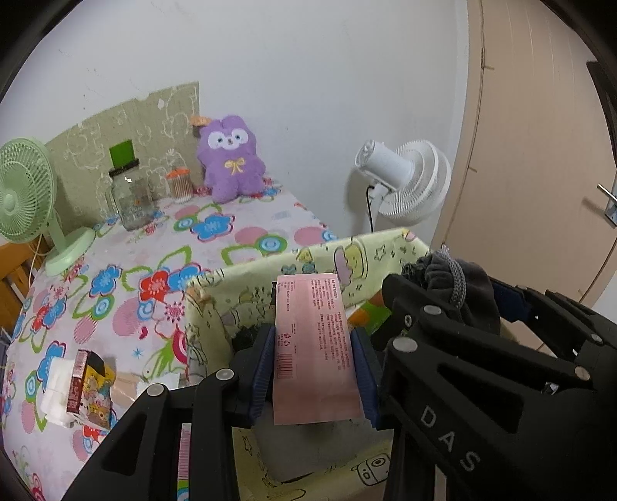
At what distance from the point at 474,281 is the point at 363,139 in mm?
737

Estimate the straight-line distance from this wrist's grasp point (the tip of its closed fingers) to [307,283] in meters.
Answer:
0.03

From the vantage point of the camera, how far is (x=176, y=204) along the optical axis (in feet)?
1.57

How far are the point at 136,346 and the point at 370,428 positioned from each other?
0.26 meters

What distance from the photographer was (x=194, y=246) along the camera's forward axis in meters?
0.35

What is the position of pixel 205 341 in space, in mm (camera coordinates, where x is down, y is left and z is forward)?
(45, 66, 133)

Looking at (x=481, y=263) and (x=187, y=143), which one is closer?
(x=187, y=143)

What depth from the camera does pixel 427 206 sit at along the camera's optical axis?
0.57 metres

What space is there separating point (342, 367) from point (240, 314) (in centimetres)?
11.0

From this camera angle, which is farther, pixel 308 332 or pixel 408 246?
pixel 408 246

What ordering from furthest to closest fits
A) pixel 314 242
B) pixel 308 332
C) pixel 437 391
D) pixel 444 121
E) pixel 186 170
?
1. pixel 444 121
2. pixel 186 170
3. pixel 314 242
4. pixel 308 332
5. pixel 437 391

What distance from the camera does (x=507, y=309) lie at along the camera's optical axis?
97mm

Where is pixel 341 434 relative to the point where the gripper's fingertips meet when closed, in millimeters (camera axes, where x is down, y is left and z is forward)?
(97, -24, 26)

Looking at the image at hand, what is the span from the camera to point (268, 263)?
17.0cm

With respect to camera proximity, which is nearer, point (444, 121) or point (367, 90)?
point (367, 90)

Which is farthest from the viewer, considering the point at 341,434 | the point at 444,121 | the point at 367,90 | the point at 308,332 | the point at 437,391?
the point at 444,121

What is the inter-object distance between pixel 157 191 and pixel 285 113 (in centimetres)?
39.7

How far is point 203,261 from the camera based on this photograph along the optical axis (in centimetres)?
32.2

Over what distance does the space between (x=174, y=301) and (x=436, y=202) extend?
627 mm

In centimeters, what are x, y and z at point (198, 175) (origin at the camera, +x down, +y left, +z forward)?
(-24.5, 29.3, 53.1)

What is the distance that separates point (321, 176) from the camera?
715 millimetres

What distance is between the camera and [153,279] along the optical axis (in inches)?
11.42

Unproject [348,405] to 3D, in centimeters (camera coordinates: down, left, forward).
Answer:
(5.8, -1.6, 8.8)

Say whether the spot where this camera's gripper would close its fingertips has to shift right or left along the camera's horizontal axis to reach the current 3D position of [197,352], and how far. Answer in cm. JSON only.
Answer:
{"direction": "left", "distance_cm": 6.2}

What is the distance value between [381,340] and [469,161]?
1.06 meters

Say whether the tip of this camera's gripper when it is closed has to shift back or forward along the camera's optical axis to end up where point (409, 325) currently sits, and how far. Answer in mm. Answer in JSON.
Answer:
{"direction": "back", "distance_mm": 42}

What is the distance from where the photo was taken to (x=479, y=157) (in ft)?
2.49
